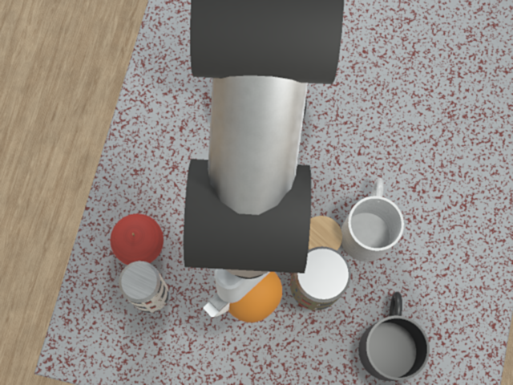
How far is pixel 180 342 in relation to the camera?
3.751 ft

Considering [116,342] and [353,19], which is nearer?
[116,342]

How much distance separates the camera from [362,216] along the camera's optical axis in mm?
1189

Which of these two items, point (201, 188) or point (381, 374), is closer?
point (201, 188)

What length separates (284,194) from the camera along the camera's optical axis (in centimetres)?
75.4

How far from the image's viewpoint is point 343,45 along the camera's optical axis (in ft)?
4.129

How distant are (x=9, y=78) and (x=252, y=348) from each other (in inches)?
50.90

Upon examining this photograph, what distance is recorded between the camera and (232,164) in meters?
0.721

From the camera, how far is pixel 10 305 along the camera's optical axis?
1.993 m

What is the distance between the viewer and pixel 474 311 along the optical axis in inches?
45.76

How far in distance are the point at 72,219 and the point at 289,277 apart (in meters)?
1.019

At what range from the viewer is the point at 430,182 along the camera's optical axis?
3.962 ft

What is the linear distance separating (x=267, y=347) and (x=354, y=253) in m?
0.181

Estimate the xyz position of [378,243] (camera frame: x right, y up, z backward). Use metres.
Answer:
(0.177, -0.074, -1.180)

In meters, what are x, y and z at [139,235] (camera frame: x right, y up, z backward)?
(-0.159, -0.059, -1.110)

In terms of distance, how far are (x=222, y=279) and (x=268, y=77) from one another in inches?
12.29

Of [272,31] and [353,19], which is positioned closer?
[272,31]
